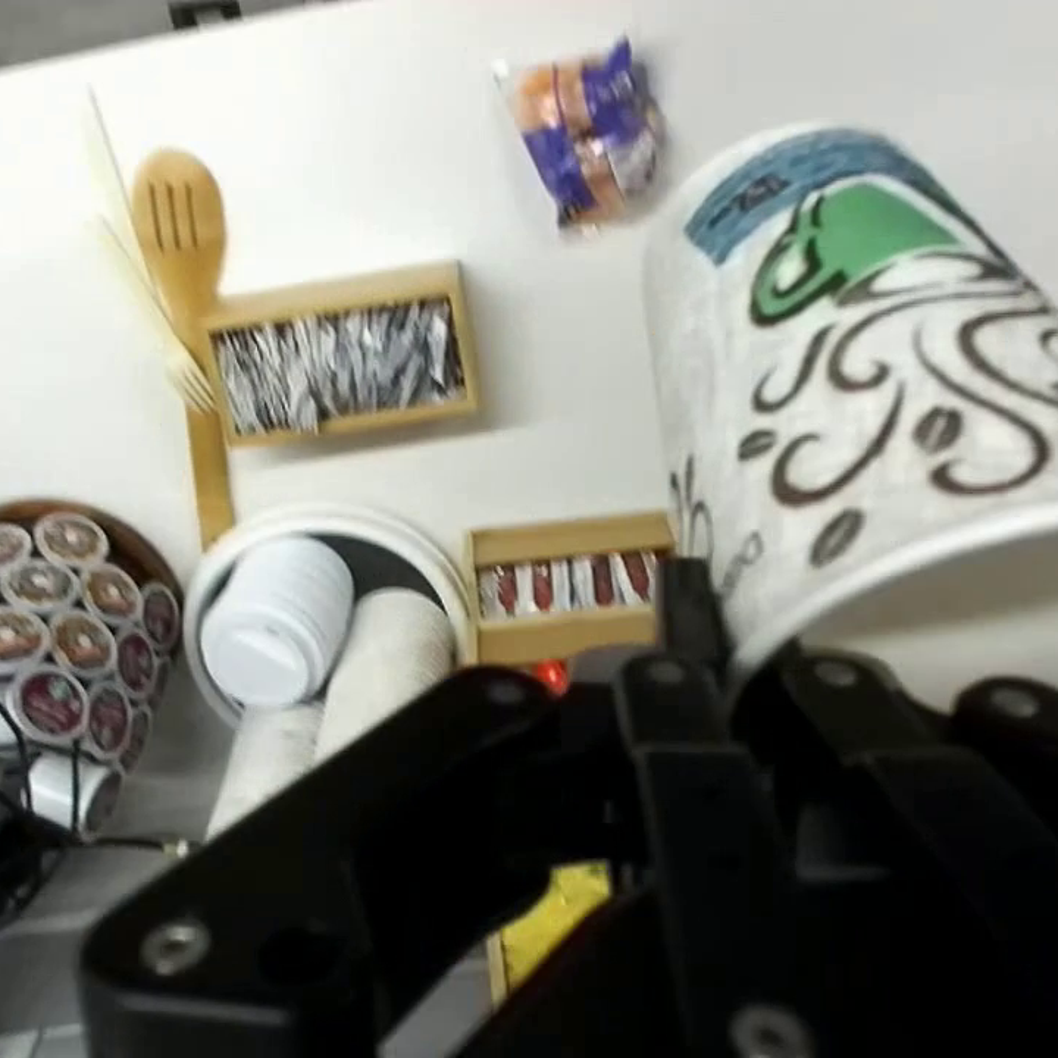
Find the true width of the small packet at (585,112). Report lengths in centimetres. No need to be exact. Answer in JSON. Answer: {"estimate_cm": 9}
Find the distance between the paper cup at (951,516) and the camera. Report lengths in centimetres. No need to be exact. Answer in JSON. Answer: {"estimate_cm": 13}
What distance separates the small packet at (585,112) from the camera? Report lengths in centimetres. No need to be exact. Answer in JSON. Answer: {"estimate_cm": 68}
